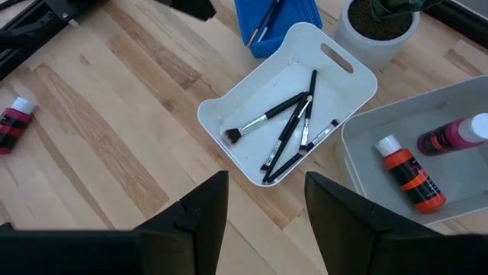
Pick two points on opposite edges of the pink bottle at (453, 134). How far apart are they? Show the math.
Real span ≈ 3.3 cm
Edges: (450, 122), (457, 150)
Apparent span = √((457 − 450)² + (150 − 122)²) = 29 px
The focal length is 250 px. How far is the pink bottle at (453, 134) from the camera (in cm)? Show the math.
Depth = focal length × real span ÷ apparent span = 250 × 3.3 ÷ 29 = 28.4 cm
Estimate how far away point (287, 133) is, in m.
0.358
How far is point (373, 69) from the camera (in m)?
0.367
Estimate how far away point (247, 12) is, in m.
0.436
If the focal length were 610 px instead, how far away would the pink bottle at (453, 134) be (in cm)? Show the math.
Depth = focal length × real span ÷ apparent span = 610 × 3.3 ÷ 29 = 69.4 cm
